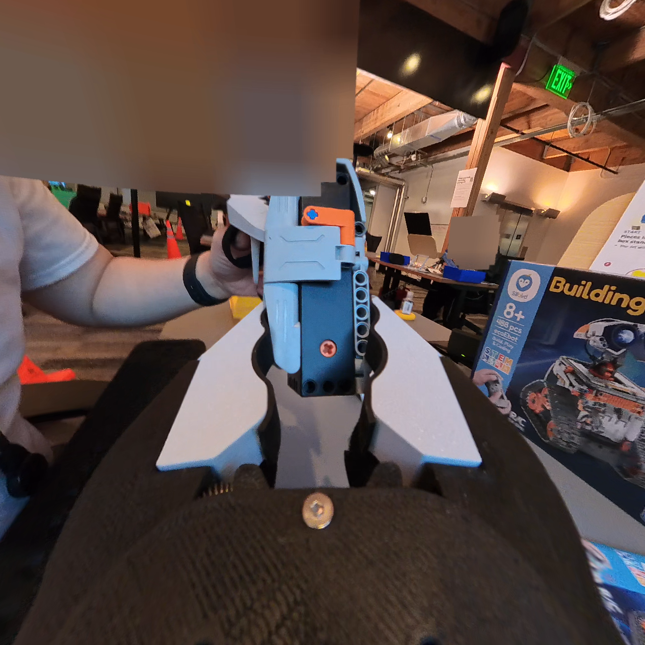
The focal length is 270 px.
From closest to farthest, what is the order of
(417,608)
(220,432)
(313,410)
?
1. (417,608)
2. (220,432)
3. (313,410)

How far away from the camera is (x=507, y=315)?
1.287 ft

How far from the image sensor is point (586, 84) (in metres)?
3.295

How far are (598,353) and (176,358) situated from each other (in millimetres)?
517

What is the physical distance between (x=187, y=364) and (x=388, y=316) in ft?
0.258

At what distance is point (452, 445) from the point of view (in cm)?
6.5

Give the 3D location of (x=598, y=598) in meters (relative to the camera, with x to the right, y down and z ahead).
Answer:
(0.044, 0.044, 0.043)

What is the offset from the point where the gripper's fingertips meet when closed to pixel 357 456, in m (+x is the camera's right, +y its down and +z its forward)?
(0.039, 0.154, 0.132)

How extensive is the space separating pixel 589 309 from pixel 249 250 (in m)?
0.367

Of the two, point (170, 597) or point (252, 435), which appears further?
point (252, 435)

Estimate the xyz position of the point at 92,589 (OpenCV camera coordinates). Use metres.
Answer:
(-0.035, 0.041, 0.041)

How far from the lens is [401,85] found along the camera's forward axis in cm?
272.2

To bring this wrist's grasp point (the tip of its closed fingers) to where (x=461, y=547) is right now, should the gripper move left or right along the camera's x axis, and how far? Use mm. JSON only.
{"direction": "right", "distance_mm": 25}

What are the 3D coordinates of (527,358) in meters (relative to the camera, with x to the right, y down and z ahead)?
(0.276, 0.048, 0.365)

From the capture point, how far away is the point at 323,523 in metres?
0.051

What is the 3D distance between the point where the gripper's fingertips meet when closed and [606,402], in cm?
34.4

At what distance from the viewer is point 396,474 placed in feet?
0.194

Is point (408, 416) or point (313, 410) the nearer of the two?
point (408, 416)

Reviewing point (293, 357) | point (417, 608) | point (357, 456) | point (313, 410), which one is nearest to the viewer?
point (417, 608)

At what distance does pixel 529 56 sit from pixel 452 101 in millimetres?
985

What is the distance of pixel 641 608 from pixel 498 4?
4.290 meters

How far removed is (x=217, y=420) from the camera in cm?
7.1

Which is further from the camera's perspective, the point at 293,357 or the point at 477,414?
the point at 293,357

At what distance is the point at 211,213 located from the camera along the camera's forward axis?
2102 mm

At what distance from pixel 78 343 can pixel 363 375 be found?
2.328 m

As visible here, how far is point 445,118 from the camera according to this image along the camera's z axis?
3953 mm

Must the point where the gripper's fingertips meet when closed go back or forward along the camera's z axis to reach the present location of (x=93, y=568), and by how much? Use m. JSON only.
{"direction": "back", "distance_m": 0.107}
